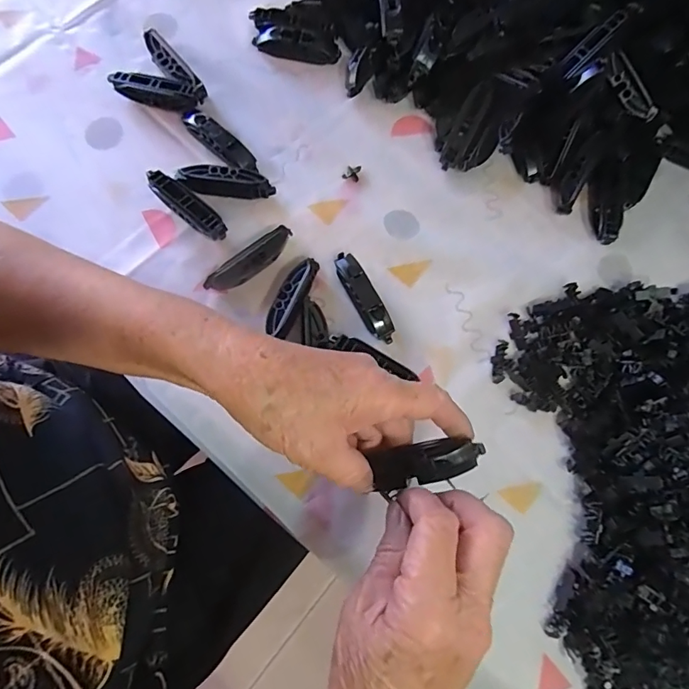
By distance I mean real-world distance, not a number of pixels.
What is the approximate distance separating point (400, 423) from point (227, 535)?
9.37 inches

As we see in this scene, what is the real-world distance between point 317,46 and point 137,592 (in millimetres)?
488

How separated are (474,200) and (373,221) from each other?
0.096 meters

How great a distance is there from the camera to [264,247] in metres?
0.369

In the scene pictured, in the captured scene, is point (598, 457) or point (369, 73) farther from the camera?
point (369, 73)

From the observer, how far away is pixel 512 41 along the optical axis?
387 millimetres

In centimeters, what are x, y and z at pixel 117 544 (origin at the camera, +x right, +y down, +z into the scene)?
(-15.8, 14.0, 31.9)

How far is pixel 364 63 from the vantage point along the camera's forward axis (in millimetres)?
411

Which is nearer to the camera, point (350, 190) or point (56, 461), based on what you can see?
point (56, 461)

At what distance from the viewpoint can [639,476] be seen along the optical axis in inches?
12.87

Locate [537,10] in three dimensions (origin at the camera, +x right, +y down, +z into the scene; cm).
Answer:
(16.2, -28.0, 38.3)

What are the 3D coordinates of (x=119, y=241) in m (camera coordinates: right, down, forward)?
(-0.185, -0.085, 0.375)

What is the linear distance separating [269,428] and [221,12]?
16.50 inches

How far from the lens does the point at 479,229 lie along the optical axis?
40.1 cm

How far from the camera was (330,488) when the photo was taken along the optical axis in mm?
337

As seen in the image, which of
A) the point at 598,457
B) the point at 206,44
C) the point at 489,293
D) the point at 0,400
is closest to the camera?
the point at 0,400

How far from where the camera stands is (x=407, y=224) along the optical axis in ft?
1.306

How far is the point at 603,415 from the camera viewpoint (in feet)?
1.153

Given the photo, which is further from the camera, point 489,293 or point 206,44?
point 206,44

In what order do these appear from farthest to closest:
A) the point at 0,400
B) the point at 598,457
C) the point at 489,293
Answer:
the point at 489,293 → the point at 598,457 → the point at 0,400

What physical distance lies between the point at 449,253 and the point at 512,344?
9.3cm

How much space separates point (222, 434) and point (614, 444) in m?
0.296

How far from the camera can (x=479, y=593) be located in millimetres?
209
